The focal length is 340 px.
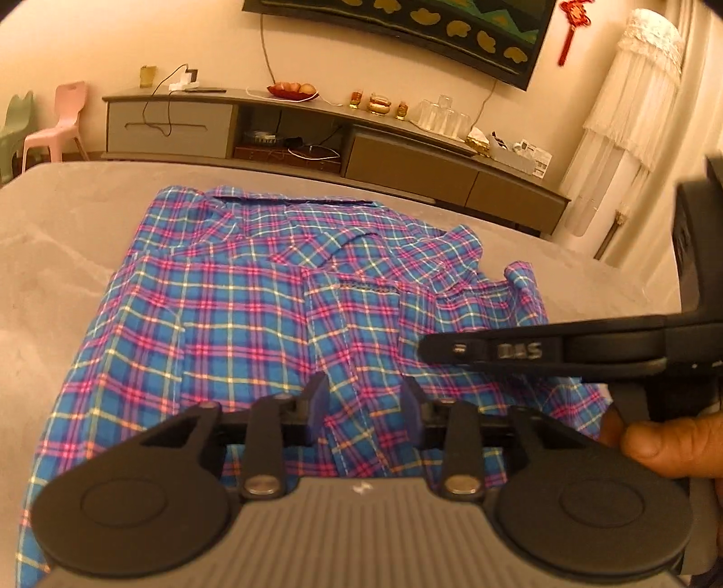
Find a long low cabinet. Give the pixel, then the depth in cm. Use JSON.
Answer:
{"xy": [384, 149], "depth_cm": 127.1}

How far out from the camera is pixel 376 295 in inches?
9.03

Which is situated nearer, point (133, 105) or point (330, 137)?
point (133, 105)

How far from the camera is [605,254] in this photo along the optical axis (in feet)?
5.167

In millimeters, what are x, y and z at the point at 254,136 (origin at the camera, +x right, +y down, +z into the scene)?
(-487, -754, 1297)

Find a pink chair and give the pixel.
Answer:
[59,132]

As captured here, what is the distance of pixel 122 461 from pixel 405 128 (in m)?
1.463

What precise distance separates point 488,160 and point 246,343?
5.303 ft

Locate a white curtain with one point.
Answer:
(632, 104)

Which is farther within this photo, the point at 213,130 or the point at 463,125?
the point at 463,125

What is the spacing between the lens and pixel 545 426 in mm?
80

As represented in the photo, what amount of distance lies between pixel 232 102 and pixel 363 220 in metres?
1.191

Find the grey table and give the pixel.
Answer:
(67,235)

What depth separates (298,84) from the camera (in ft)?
4.189

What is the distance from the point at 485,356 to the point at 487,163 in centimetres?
149.0

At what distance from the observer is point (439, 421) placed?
93mm

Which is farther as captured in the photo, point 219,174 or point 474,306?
point 219,174

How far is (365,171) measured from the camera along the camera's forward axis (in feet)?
4.357

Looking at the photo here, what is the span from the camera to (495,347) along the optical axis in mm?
152

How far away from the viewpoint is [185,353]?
0.505ft

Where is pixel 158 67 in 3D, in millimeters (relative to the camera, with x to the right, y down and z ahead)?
(-1082, -1258, 1174)
